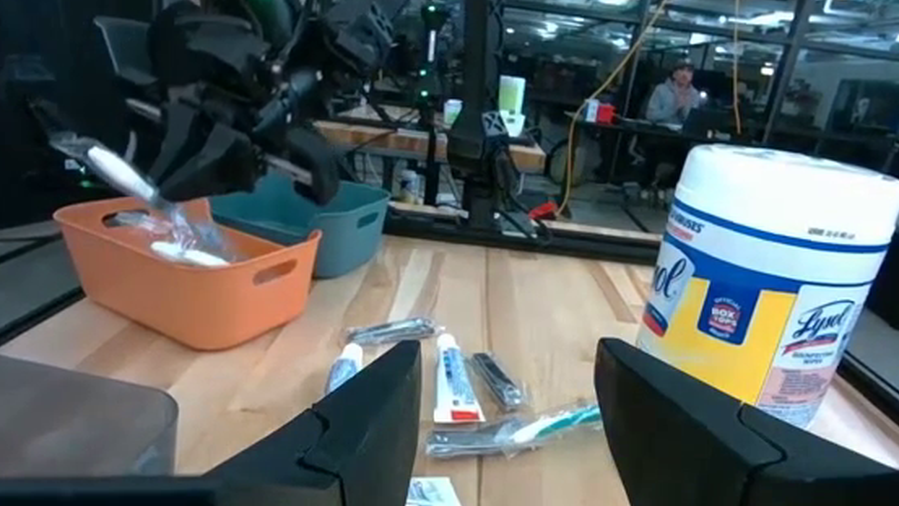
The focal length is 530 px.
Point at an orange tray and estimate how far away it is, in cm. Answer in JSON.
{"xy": [210, 306], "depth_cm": 39.5}
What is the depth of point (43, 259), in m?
2.36
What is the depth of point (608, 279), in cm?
68.5
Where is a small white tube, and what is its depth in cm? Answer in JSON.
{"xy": [457, 409], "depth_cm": 37.9}
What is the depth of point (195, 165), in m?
0.39
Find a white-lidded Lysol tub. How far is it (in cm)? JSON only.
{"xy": [782, 218], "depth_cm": 23.9}
